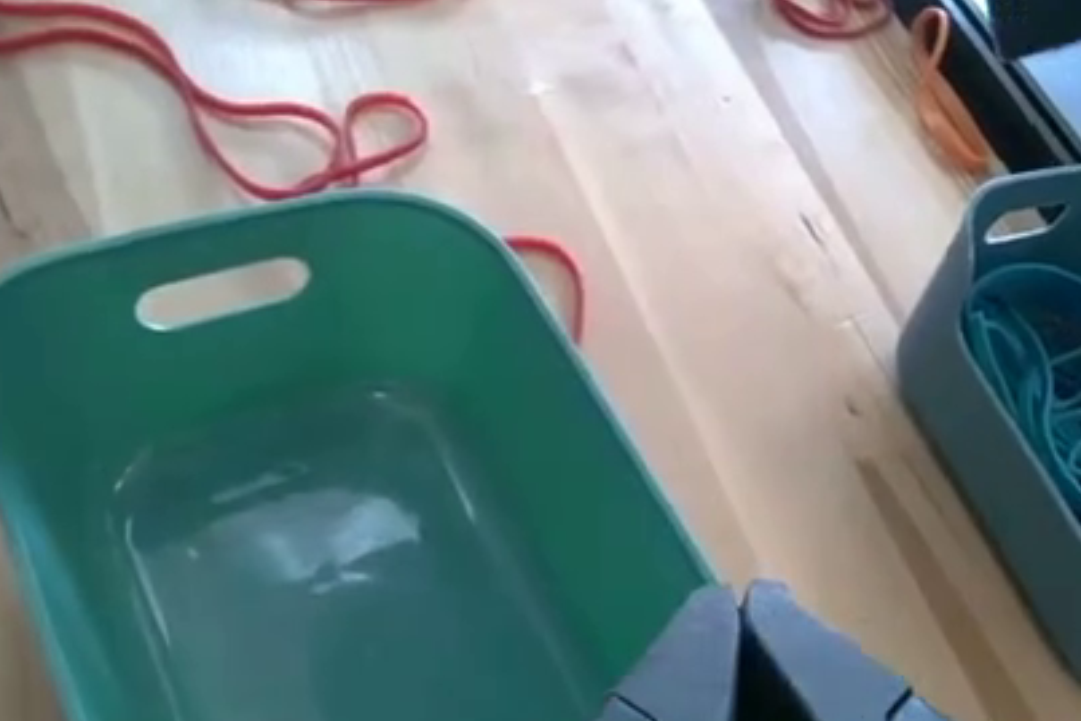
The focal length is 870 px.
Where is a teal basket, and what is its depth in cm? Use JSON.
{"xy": [358, 556], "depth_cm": 20.0}
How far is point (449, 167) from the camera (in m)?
0.27
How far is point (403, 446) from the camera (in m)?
0.21
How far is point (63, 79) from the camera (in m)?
0.24
